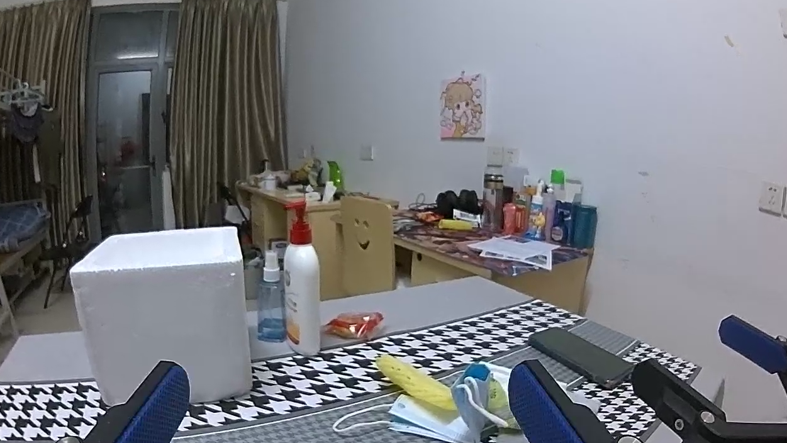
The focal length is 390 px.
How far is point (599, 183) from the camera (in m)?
1.127
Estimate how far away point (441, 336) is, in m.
0.556
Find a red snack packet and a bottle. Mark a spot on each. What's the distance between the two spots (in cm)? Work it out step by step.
Red snack packet: at (357, 324), depth ~ 54.9 cm
Bottle: at (301, 256), depth ~ 47.3 cm
Offset in the image plane ~ 12.1 cm
Depth offset = 54.9 - 47.3 = 7.6 cm
Straight-line distance = sqrt(offset in the image plane**2 + depth offset**2) = sqrt(12.1**2 + 7.6**2) = 14.3 cm
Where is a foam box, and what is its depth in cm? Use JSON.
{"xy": [154, 296], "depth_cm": 33.2}
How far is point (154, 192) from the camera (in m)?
3.583
